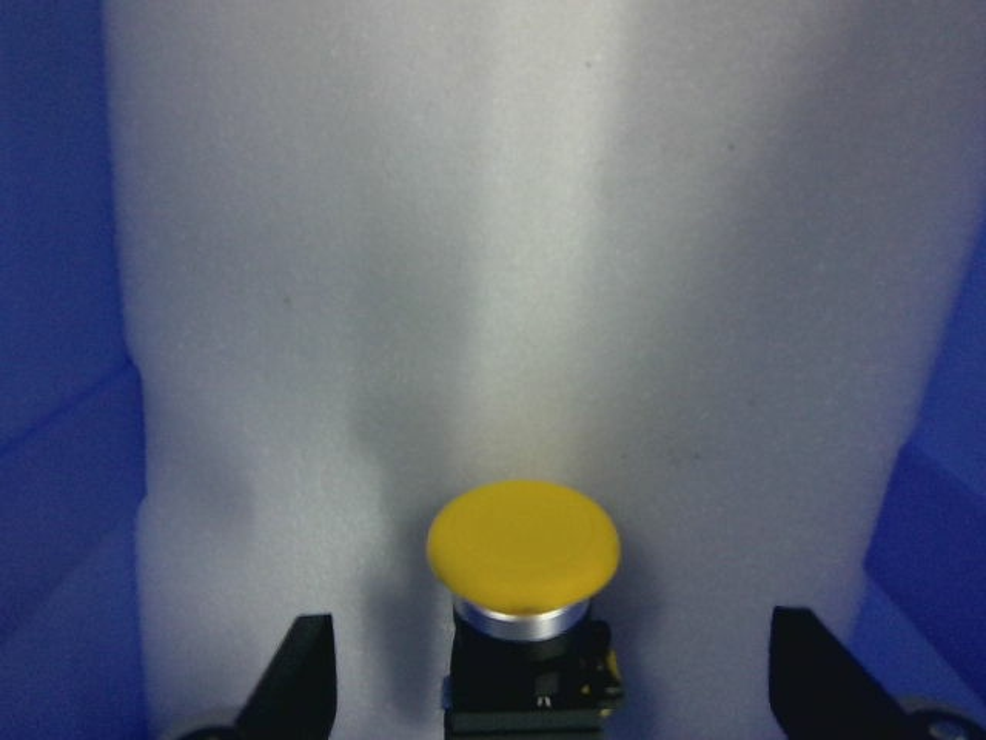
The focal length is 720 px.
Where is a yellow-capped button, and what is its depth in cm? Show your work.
Position in the image: (521, 548)
Edge pixels: (427, 548), (618, 548)
Span in pixels = 618 - 427 = 191 px
True span ~ 3.9 cm
Depth = focal length * true span / span in pixels = 720 * 3.9 / 191 = 14.7 cm
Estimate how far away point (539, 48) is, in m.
0.14
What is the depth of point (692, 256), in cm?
14.9
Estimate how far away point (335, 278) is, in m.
0.15
